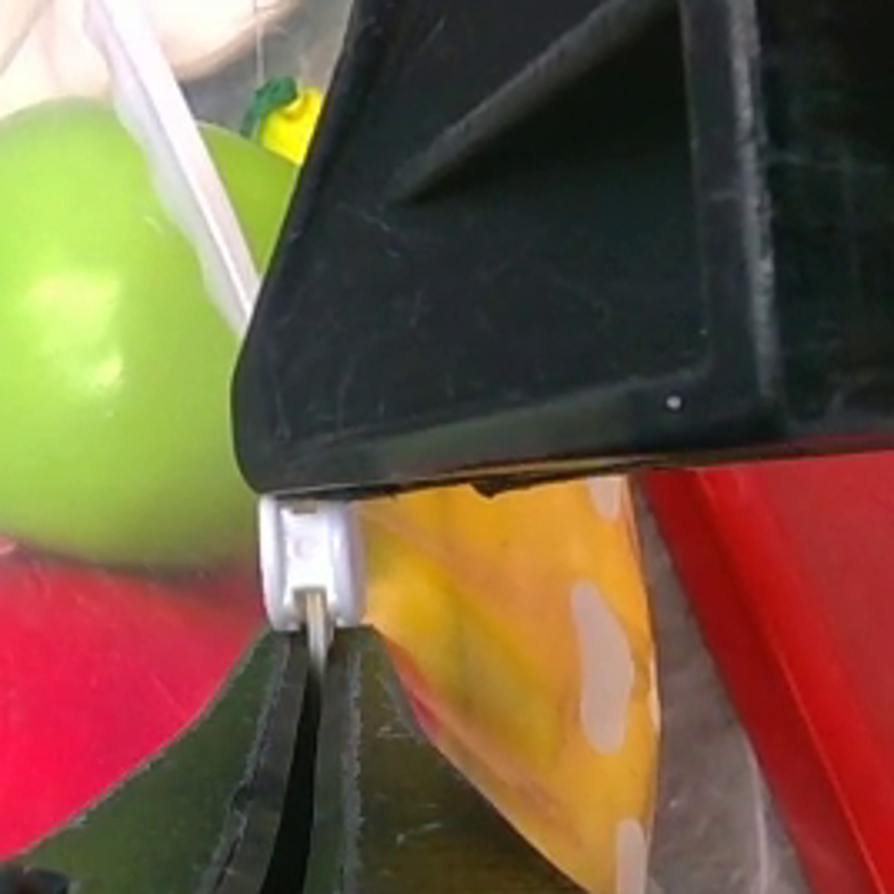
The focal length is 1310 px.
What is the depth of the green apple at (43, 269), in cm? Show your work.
Physical span ~ 6.6 cm
Edges: (27, 112), (73, 557)
Span in pixels = sqrt((73 - 27)**2 + (557 - 112)**2) = 447 px
Depth = focal length * physical span / span in pixels = 1310 * 6.6 / 447 = 19.3 cm
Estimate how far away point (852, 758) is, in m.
0.277
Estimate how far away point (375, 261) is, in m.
0.110
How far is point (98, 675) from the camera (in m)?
0.185
